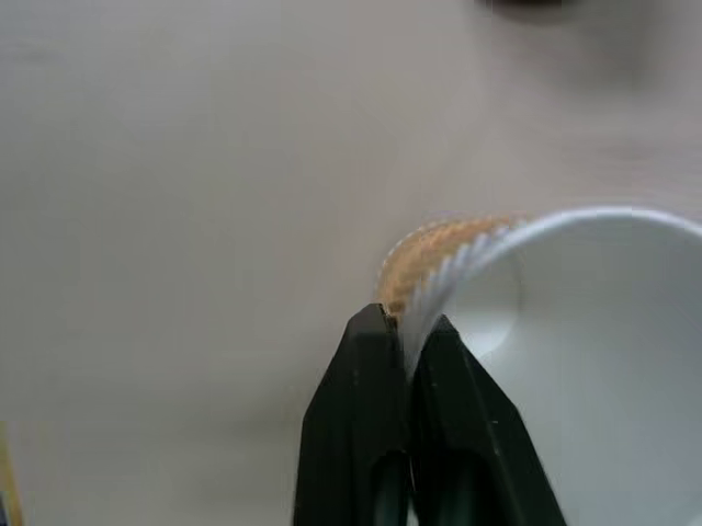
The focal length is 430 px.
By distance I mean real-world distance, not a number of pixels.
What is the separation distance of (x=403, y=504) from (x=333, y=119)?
0.14 metres

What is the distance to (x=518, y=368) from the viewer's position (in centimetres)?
13.8

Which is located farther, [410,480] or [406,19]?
[406,19]

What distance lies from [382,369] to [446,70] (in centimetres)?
15.2

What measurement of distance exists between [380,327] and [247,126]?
0.385 ft

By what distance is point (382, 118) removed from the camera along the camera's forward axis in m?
0.18

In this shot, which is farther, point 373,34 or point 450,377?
point 373,34

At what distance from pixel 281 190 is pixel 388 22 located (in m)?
0.08

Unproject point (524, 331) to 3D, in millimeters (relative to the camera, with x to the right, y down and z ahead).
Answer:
(59, 23, 142)

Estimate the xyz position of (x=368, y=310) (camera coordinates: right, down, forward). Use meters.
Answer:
(0.004, 0.009, 0.082)

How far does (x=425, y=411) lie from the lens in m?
0.06

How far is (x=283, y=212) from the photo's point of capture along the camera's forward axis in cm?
17.4

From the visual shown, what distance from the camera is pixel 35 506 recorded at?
0.17m

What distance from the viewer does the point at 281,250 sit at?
176 millimetres

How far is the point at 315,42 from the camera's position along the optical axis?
0.538 feet

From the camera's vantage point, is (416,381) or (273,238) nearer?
(416,381)

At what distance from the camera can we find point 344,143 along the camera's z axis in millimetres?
175

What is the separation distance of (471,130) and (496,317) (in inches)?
3.35

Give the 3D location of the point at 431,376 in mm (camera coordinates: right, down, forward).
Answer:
(13, 17, 65)

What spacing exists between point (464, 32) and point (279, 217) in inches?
4.18

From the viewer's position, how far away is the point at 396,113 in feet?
0.58
